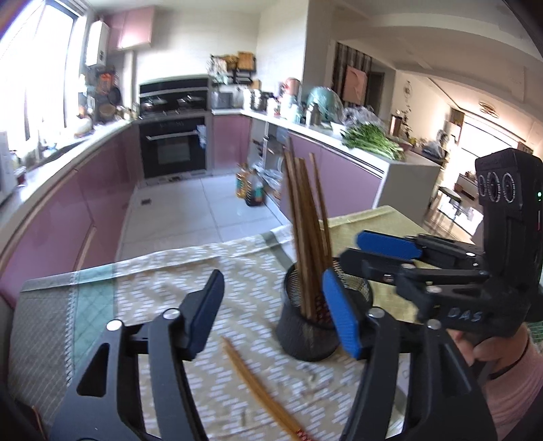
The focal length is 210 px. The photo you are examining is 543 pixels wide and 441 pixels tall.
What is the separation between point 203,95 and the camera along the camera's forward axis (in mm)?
2078

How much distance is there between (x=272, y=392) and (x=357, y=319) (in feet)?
0.550

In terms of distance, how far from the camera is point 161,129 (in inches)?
70.85

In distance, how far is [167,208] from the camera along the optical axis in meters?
1.722

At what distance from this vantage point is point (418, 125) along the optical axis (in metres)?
3.932

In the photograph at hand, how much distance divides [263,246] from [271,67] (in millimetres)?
2325

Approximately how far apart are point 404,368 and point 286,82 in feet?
6.278

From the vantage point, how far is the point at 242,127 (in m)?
2.161

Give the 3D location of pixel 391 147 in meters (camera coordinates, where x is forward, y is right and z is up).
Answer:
(0.735, 0.491, 0.302)

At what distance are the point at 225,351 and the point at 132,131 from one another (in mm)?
2269

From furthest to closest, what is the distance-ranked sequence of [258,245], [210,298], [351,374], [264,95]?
[264,95], [258,245], [351,374], [210,298]

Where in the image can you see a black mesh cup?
[311,327]

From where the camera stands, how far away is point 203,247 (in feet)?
1.085

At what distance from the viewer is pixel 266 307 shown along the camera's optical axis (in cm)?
25.2

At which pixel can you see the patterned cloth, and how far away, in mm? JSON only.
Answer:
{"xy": [163, 278], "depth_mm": 260}

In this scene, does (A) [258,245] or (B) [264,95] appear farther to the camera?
(B) [264,95]

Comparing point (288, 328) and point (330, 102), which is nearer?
point (288, 328)

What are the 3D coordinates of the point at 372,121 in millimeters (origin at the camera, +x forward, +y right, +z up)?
(999, 563, 559)

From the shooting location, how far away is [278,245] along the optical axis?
354 millimetres
